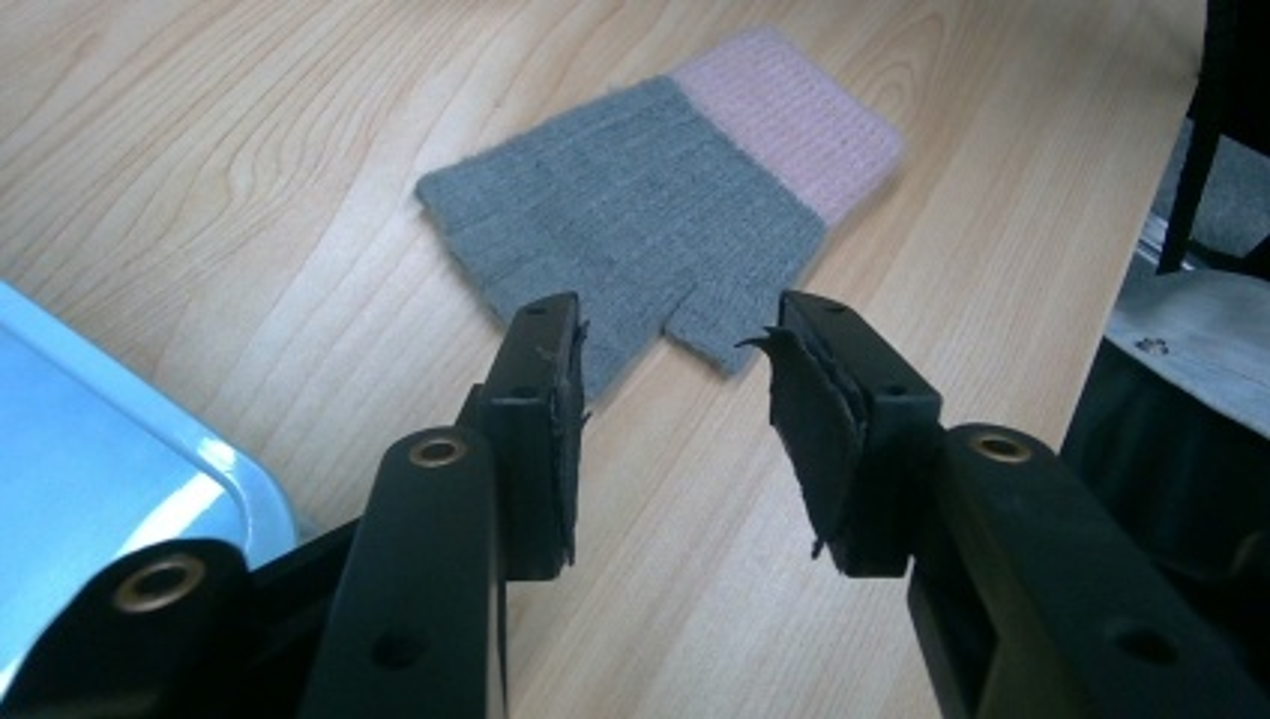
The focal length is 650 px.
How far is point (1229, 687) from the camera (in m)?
0.047
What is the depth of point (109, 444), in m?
0.177
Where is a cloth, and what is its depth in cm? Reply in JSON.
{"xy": [660, 202], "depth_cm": 23.2}
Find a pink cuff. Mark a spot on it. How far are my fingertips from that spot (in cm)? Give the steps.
Where the fingertips would meet: at (664, 331), depth ≈ 10.8 cm
Pink cuff: at (777, 106), depth ≈ 25.8 cm
Forward = object depth - fingertip depth = 25.8 - 10.8 = 15.0 cm
Right of the fingertips ≈ 5.2 cm
Down from the fingertips ≈ -9.6 cm
Total distance = √(forward² + right² + down²) = √(15.0² + 5.2² + (-9.6)²) = 18.6 cm
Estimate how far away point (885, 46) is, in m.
0.281
